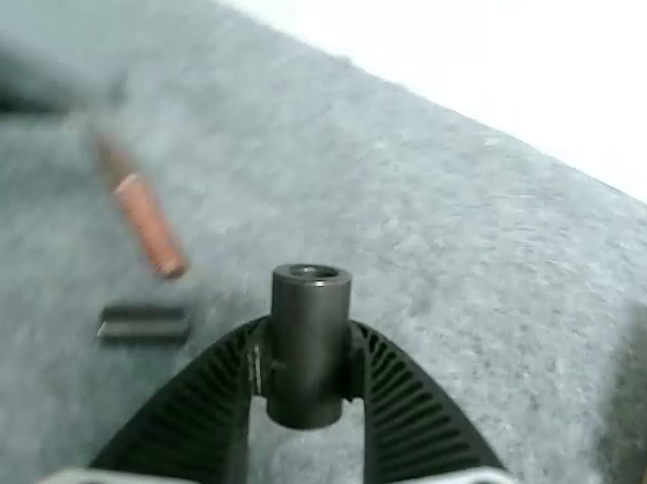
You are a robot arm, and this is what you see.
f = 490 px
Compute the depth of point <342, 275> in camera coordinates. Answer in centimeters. 12.3cm
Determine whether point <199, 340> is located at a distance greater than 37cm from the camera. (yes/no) No
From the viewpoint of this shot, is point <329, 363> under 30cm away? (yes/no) Yes
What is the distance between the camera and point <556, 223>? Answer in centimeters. 35.6cm
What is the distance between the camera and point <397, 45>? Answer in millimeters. 454mm
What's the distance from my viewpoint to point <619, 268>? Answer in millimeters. 335mm
